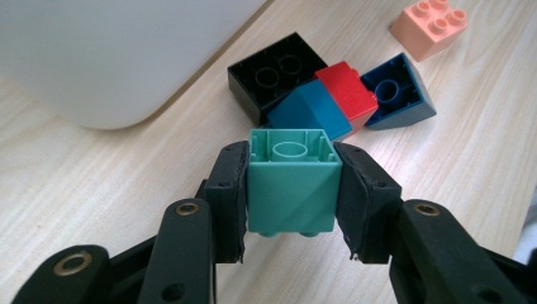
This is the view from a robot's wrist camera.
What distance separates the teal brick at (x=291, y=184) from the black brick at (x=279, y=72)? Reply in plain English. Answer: In the real scene, the teal brick at (x=291, y=184) and the black brick at (x=279, y=72) are separated by 3.5 inches, point to point.
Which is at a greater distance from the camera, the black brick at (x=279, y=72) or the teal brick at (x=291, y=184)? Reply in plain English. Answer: Of the black brick at (x=279, y=72) and the teal brick at (x=291, y=184), the more distant from the viewpoint is the black brick.
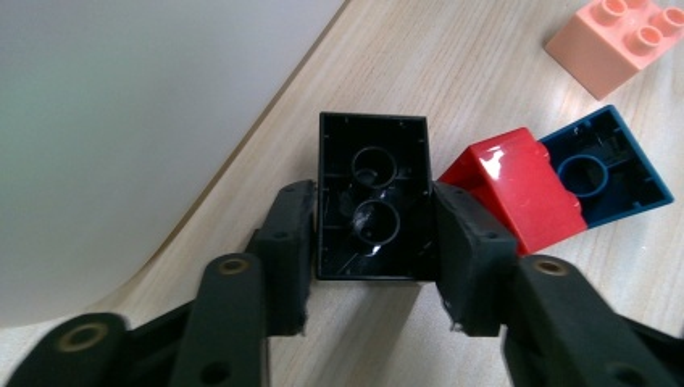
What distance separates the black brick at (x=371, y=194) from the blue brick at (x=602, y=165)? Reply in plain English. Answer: In the real scene, the black brick at (x=371, y=194) and the blue brick at (x=602, y=165) are separated by 2.8 inches, point to point.
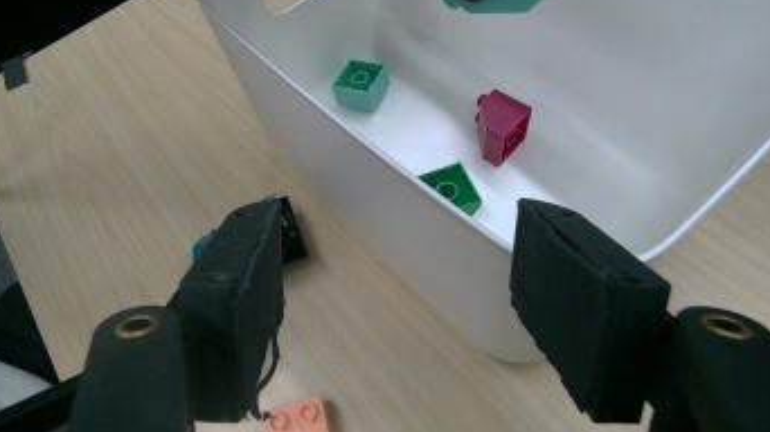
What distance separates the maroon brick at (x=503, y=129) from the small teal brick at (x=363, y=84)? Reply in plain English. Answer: In the real scene, the maroon brick at (x=503, y=129) and the small teal brick at (x=363, y=84) are separated by 4.4 inches, point to point.
